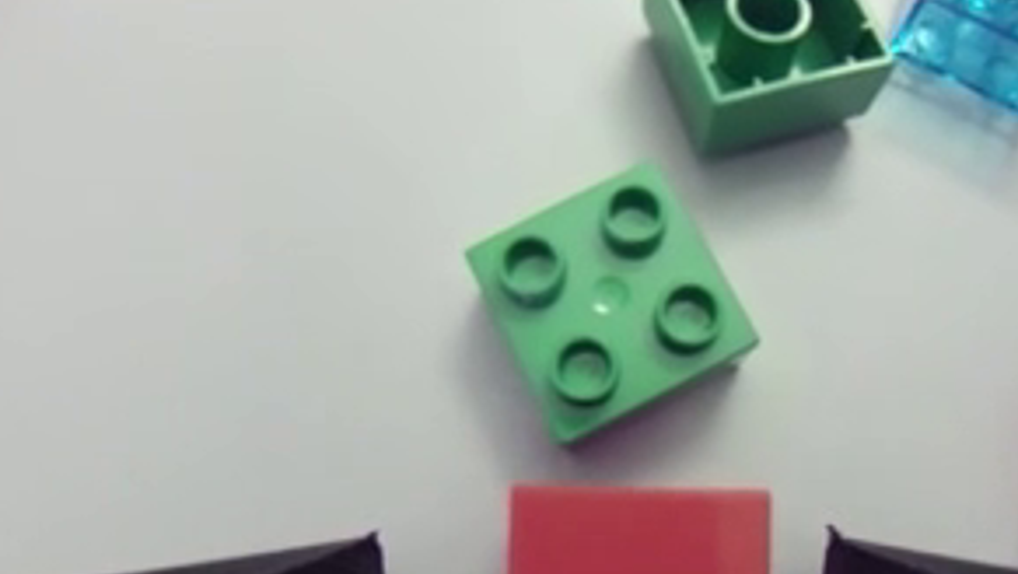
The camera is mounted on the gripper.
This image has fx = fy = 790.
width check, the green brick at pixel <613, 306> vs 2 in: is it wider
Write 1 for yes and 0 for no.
0
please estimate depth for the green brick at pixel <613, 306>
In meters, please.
0.110 m
